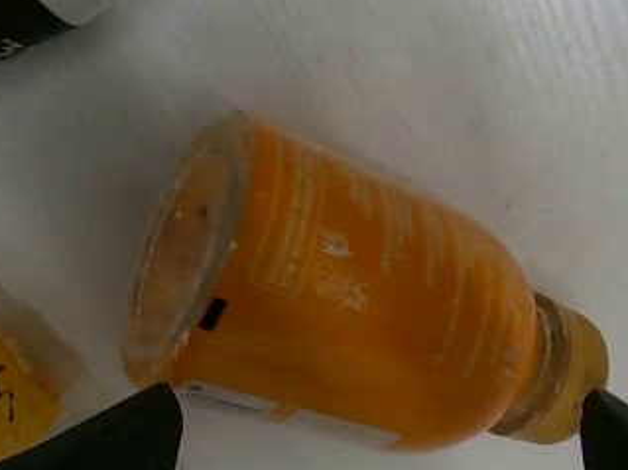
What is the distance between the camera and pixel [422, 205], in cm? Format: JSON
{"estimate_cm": 16.6}
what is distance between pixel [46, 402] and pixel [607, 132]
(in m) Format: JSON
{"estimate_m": 0.163}
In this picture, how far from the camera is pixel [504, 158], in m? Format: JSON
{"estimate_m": 0.207}
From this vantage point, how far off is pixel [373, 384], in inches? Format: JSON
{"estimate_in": 5.8}
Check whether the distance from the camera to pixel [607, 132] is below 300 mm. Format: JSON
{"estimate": true}
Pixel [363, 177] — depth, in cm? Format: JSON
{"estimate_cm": 15.9}
